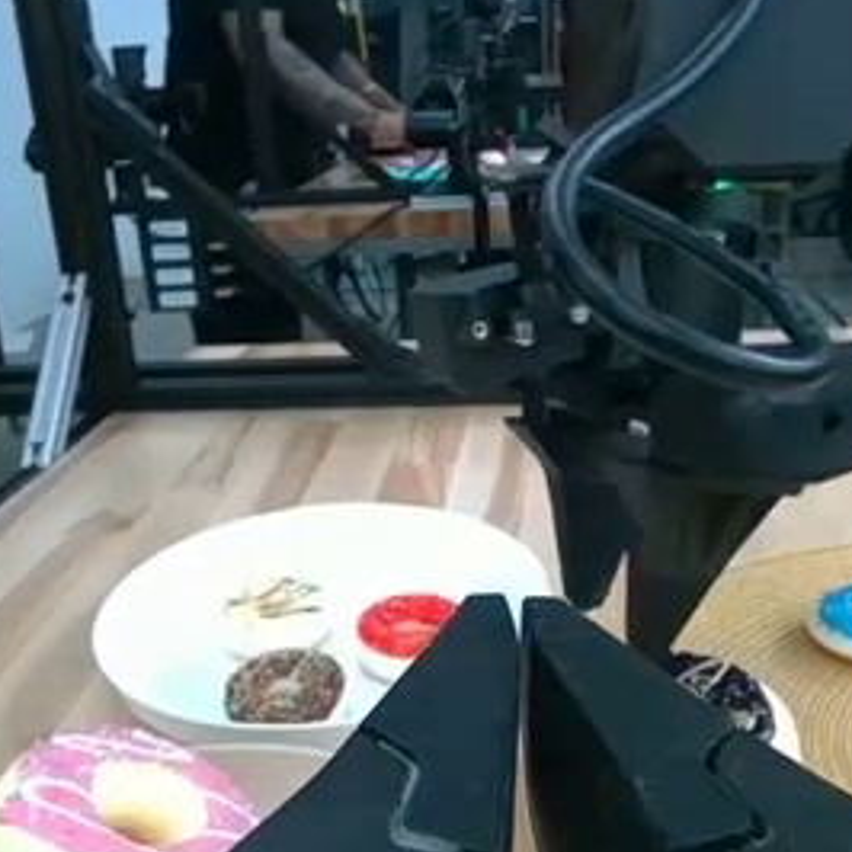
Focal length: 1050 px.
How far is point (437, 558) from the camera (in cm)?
49.6
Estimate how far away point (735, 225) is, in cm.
33.1
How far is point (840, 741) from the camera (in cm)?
37.1
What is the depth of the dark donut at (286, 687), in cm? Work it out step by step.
Physical span ≈ 4.5 cm
Edges: (229, 685), (344, 685)
Span in the image = 344 − 229 = 115 px
Distance from the camera = focal length × physical span ÷ span in the image = 1050 × 4.5 ÷ 115 = 41.1 cm
